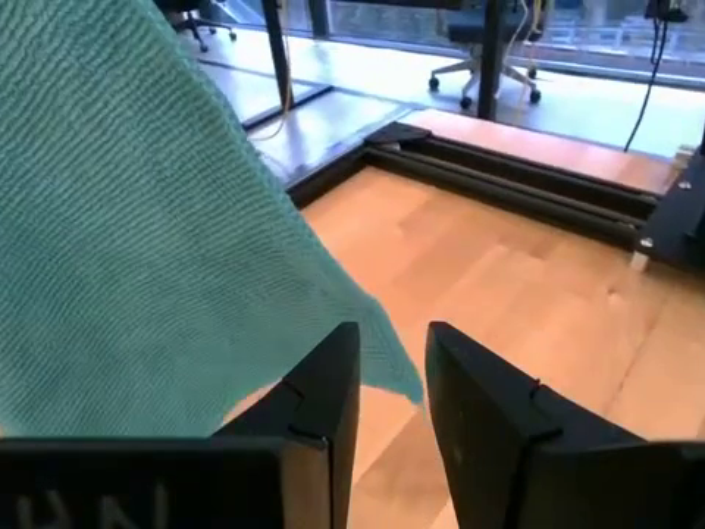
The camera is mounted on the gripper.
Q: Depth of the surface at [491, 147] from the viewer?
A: It's about 0.566 m away.
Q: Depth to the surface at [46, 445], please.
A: The surface at [46, 445] sits about 0.034 m away.
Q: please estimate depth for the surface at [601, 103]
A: About 2.567 m.
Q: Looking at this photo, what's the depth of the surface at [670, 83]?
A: Looks like 2.591 m.
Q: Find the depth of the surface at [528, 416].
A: I'd estimate 0.065 m.
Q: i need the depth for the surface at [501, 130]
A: Its depth is about 0.603 m.
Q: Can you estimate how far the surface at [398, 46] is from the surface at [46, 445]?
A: About 3.977 m apart.
